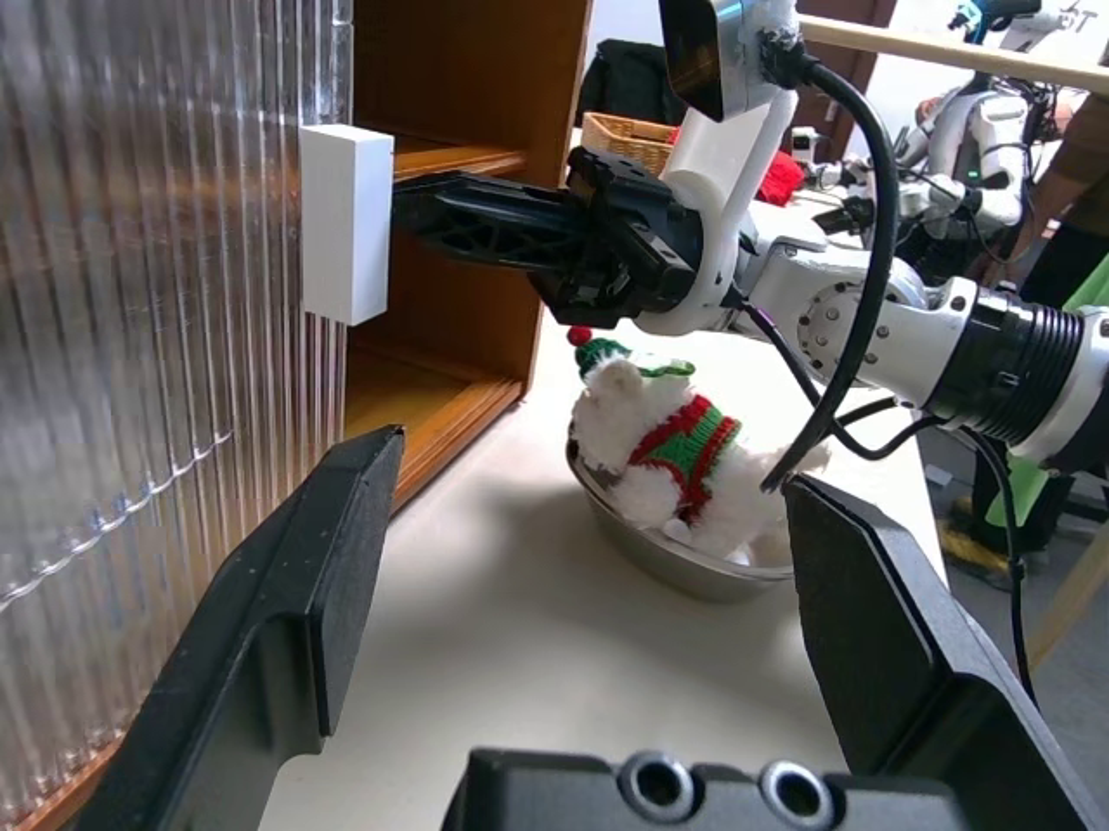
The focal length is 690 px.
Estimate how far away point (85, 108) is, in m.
0.140
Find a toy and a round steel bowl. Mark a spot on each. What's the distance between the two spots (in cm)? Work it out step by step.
Toy: at (648, 431), depth ≈ 36.0 cm
Round steel bowl: at (706, 579), depth ≈ 33.6 cm
Difference in the image plane ≈ 7.6 cm
Depth difference = 36.0 − 33.6 = 2.4 cm
Straight-line distance = √(difference in the image plane² + depth difference²) = √(7.6² + 2.4²) = 8.0 cm
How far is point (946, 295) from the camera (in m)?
0.284
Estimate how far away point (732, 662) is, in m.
0.320
